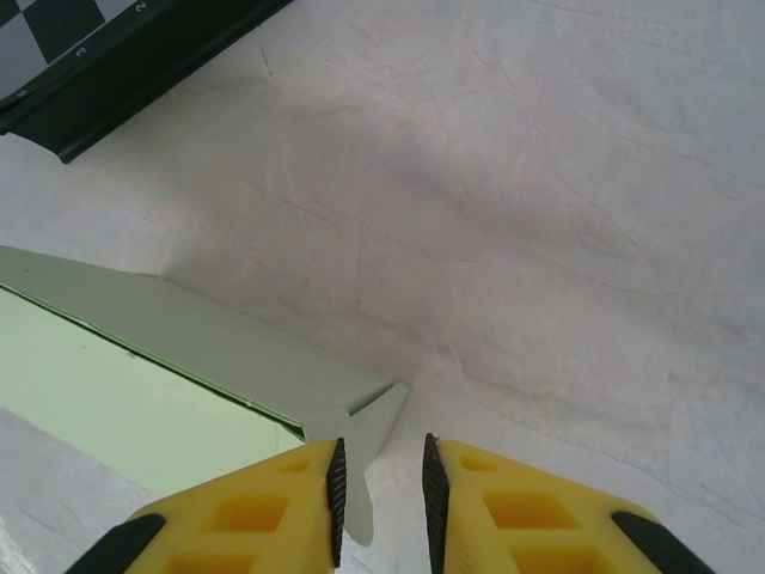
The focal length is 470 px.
Tell me the distance from the viewpoint to the checkerboard at (x=41, y=30). -> approximately 9.9 inches
teleop check: sideways distance from claw to the checkerboard at (x=41, y=30)? -> left by 7.3 inches
